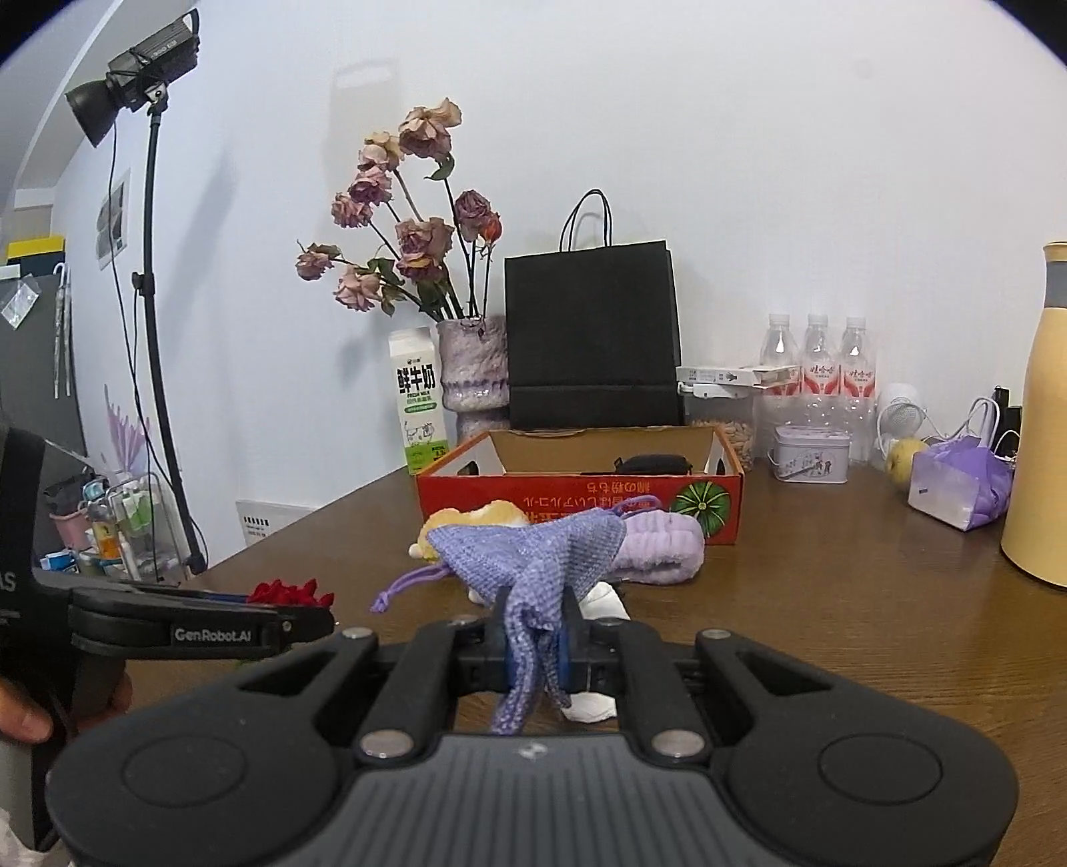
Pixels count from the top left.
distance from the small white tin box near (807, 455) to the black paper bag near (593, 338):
13 inches.
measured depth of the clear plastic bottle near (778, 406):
26 inches.
